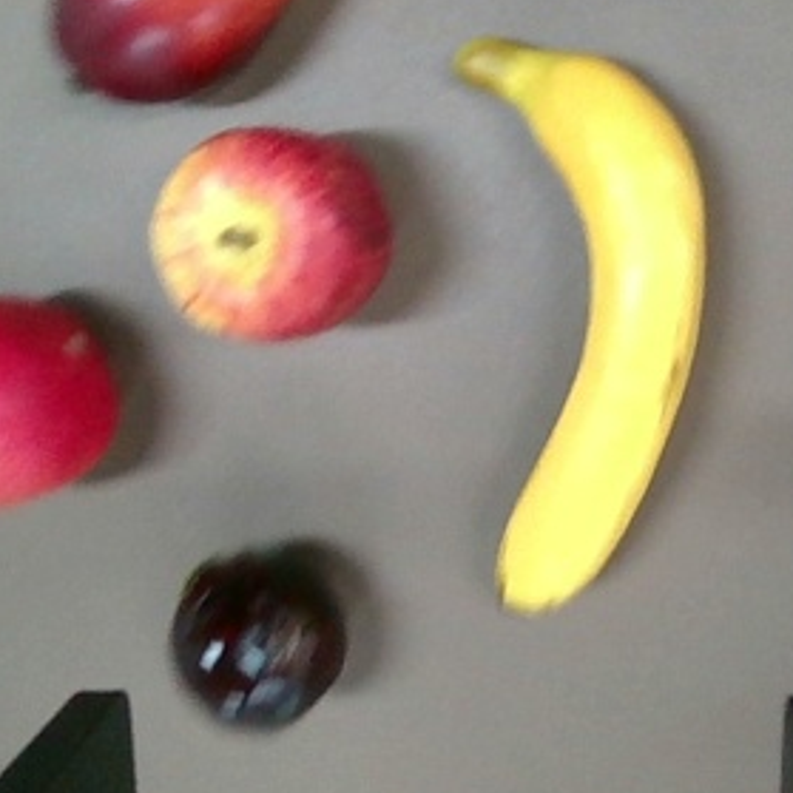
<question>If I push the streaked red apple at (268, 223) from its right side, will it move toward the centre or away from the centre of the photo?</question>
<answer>Away from the centre.</answer>
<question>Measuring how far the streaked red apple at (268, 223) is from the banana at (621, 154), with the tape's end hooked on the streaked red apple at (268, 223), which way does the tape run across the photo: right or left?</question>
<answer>Right.</answer>
